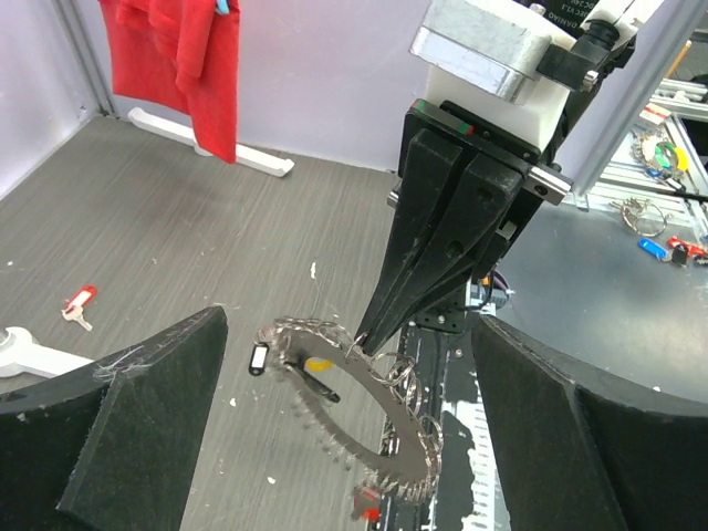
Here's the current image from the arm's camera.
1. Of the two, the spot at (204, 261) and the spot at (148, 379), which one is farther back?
the spot at (204, 261)
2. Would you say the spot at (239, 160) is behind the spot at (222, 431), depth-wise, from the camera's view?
yes
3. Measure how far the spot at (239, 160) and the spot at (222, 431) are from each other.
about 51.5cm
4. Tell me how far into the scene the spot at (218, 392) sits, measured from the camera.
about 54.7cm
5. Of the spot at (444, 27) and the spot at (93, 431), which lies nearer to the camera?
the spot at (93, 431)
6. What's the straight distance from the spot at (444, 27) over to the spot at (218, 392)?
about 51.1cm
